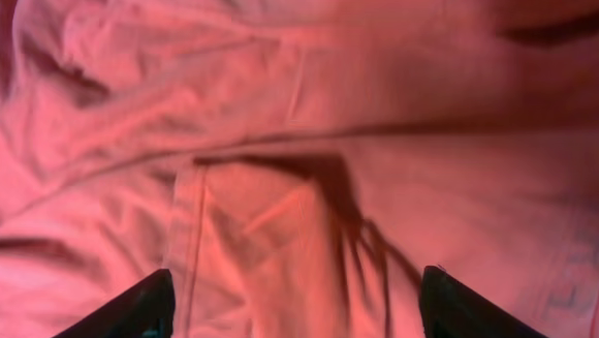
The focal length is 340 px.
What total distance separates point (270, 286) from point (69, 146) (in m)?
0.19

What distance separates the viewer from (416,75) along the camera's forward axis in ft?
0.72

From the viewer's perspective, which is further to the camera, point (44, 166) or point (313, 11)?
point (44, 166)

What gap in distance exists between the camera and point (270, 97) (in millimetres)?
231

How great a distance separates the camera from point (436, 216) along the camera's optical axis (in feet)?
0.69

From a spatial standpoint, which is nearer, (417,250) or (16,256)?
(417,250)

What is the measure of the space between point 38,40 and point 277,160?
217 mm

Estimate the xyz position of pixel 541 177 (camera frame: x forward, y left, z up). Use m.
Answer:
(0.204, -0.147, -0.005)

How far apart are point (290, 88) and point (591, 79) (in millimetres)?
184

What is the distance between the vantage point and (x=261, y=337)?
223mm

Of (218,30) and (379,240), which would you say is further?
(218,30)

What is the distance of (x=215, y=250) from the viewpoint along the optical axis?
23.1 cm

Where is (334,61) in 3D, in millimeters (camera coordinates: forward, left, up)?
(226, -23, 72)

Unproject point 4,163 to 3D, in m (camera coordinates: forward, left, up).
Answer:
(0.260, 0.234, 0.004)

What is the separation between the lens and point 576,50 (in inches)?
8.09

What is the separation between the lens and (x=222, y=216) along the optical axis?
0.759 ft

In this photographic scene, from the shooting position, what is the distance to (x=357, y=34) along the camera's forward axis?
0.23 metres

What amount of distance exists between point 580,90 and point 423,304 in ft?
0.64

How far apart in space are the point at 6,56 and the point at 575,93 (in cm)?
41.0

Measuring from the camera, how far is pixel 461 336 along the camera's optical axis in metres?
0.07

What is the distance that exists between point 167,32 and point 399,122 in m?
0.18
